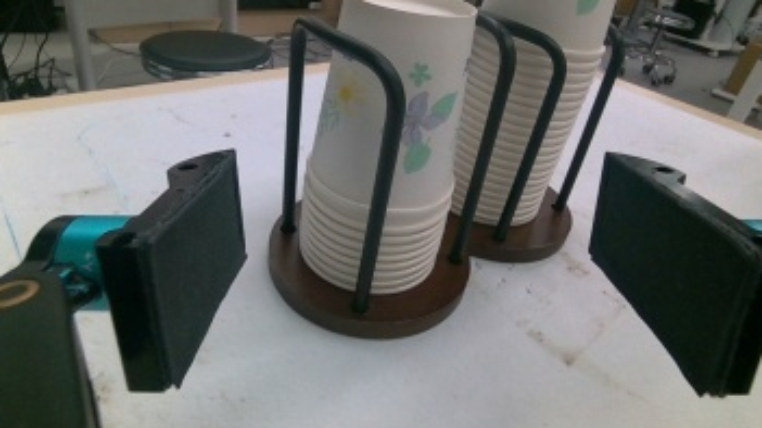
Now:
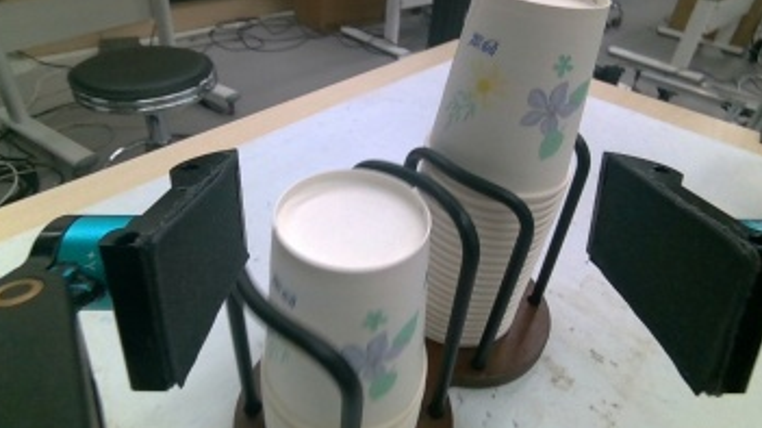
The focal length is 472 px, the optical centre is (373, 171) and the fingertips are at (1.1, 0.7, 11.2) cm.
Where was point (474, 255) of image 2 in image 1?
[508, 77]
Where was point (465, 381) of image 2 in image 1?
[484, 249]
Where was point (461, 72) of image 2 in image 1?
out of view
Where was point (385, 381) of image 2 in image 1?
[420, 153]
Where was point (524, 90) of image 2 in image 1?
out of view
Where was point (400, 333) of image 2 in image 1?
[439, 103]
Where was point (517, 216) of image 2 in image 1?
[551, 57]
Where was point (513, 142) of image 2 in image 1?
out of view
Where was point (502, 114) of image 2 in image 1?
out of view
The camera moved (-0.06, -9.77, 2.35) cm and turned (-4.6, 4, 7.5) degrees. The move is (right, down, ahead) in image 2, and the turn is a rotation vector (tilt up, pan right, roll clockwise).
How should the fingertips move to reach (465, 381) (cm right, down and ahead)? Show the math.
Same point in image 1: (484, 249)
Lens distortion: small
Without the rotation = (484, 249) rotated by (4.6, -4, -7.5) degrees = (456, 197)
Parallax in y = 197 - 381 = -184 px
Pixels from centre = 197 - 171 = 26 px
Depth = (focal length × move down - pixels from centre × move ahead) / parallax = (472 × (-9.77) - 26 × 2.35) / (-184) = (-4611.44 - 61.1) / (-184) = -4672.54 / (-184) = 25.4 cm
Right of the camera = (x - centre x) × depth / focal length = (465 - 373) × 25.4 / 472 = 5.0 cm
Down from the camera = (y - centre y) × depth / focal length = (381 - 171) × 25.4 / 472 = 11.3 cm
Offset = (right, down, depth) - fingertips = (5.0, 11.3, 25.4) - (1.1, 0.7, 11.2) = (3.9, 10.6, 14.2) cm
Between the fingers? no
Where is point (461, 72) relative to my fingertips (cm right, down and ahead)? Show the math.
Same point in image 1: out of view, so can't triangulate
Depth by eye ≈ 19.7 cm
Right of the camera = (x - centre x) × depth / focal length = (461 - 373) × 19.7 / 472 = 3.7 cm
Down from the camera = (y - centre y) × depth / focal length = (72 - 171) × 19.7 / 472 = -4.1 cm
Offset = (right, down, depth) - fingertips = (3.7, -4.1, 19.7) - (1.1, 0.7, 11.2) = (2.6, -4.8, 8.5) cm
Between the fingers? no
